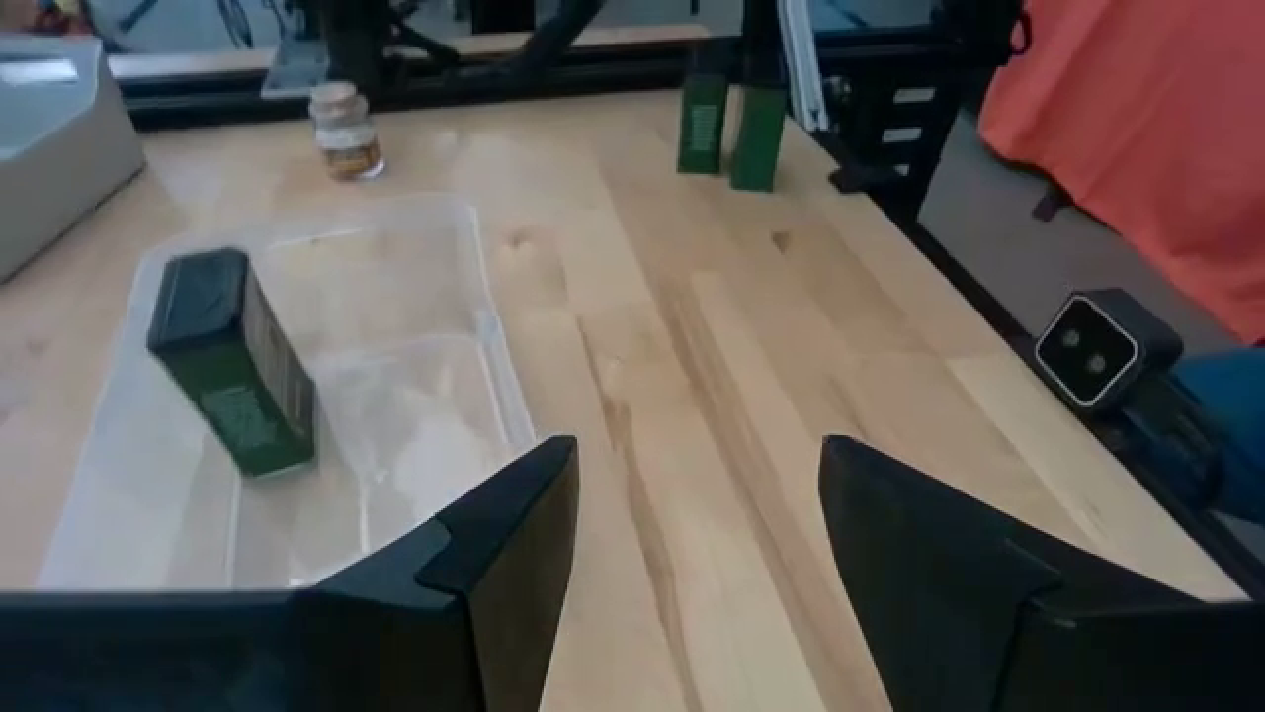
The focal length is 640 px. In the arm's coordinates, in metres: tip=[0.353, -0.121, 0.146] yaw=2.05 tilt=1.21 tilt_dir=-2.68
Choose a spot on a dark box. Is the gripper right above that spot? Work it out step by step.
Dark box: pixel (234, 360)
Spot straight below the gripper: below the image
Error right in the image ≈ -0.160 m
Error up in the image ≈ 0.111 m
Image right, in the arm's axes = (cos(yaw), sin(yaw)) = (cos(2.05), sin(2.05)) = (-0.461, 0.887)
Image up, in the arm's axes = (-sin(yaw), cos(yaw)) = (-0.887, -0.461)
Move = error right × image right + error up × image up = -0.160 × (-0.461, 0.887) + 0.111 × (-0.887, -0.461) = (-0.025, -0.193) m
New position = tip + move = (0.353, -0.121) + (-0.025, -0.193) = (0.328, -0.314) m
Distance to move = √((-0.025)² + (-0.193)²) = 0.195 m
Lined up (within 0.02 m)? 0.195 ≥ 0.02, so no
